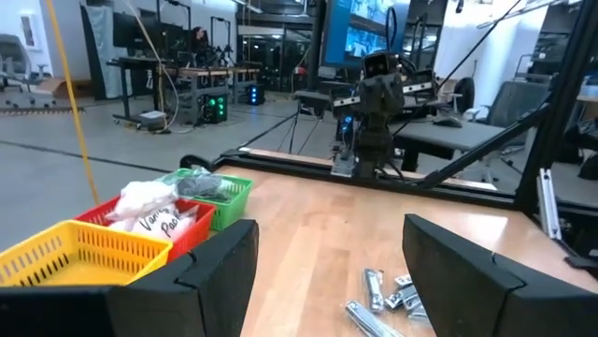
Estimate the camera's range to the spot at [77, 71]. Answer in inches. 203.9 in
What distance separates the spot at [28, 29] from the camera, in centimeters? 491.8 cm
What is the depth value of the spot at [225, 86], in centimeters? 531.5 cm
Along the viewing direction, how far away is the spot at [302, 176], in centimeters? 75.8 cm
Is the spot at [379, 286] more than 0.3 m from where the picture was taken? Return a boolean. true
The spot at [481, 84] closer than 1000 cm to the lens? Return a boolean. true
